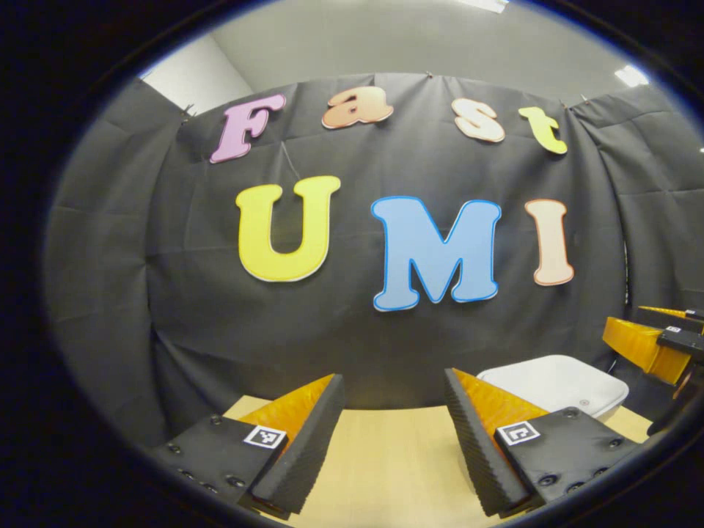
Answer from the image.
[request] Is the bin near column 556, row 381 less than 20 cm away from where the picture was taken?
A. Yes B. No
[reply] B
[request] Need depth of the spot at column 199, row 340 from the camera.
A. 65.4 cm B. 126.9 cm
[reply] A
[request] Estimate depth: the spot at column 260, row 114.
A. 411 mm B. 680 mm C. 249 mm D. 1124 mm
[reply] B
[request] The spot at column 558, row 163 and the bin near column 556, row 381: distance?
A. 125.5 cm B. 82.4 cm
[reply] B
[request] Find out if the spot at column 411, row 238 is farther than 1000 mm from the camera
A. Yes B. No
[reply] B
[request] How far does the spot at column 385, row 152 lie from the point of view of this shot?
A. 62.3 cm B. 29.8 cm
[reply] A
